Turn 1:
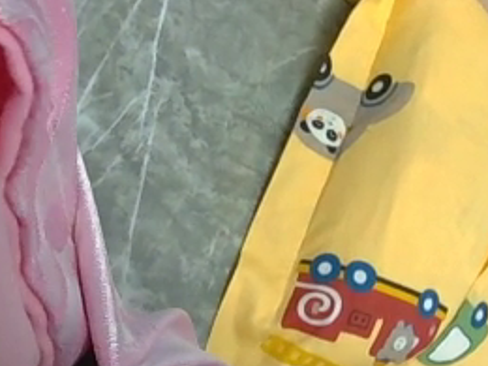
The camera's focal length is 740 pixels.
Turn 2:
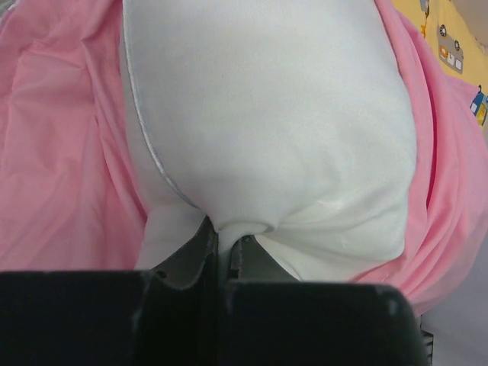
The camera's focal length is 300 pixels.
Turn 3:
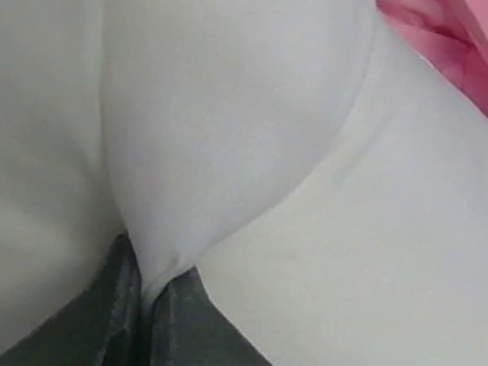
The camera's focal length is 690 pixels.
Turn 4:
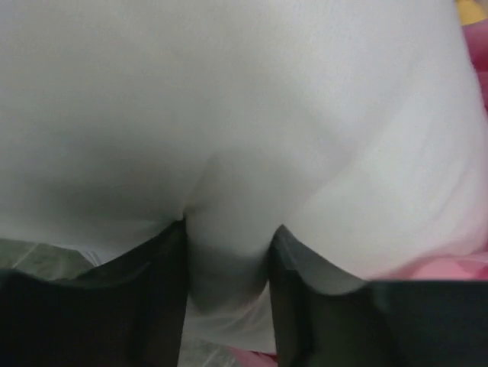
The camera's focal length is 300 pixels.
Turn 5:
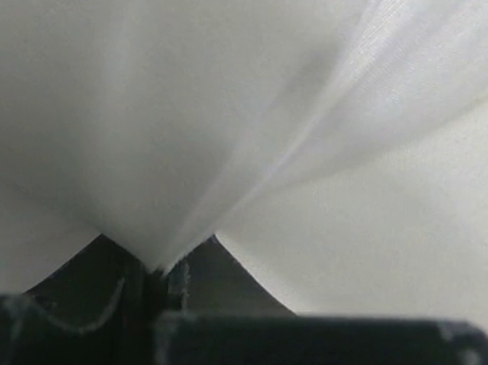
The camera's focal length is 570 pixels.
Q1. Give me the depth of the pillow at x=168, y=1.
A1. approximately 127 mm

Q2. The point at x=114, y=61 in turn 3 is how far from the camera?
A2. approximately 141 mm

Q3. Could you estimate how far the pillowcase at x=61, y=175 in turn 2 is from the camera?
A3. approximately 207 mm

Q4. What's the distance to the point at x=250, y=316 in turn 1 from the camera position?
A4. approximately 437 mm

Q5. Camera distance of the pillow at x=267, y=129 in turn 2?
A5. approximately 121 mm

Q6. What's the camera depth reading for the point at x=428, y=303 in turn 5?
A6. approximately 171 mm

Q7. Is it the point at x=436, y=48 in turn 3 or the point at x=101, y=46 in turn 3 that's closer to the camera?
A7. the point at x=101, y=46 in turn 3

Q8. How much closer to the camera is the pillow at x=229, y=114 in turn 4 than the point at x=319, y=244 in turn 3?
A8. 47 mm

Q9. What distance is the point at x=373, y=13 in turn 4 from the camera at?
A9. approximately 139 mm

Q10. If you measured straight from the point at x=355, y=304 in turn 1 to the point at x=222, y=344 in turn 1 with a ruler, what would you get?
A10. approximately 81 mm

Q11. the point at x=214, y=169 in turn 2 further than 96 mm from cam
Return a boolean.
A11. true

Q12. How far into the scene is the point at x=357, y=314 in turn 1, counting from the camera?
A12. approximately 439 mm

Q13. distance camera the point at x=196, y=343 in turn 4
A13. approximately 291 mm

